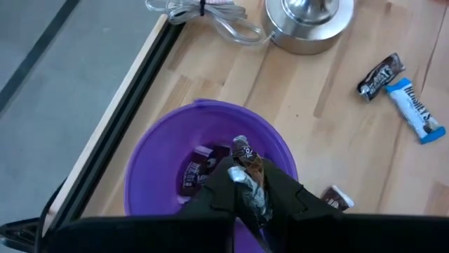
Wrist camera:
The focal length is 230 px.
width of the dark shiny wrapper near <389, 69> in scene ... 1.1 in
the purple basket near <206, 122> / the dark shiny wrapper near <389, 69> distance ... 10.6 in
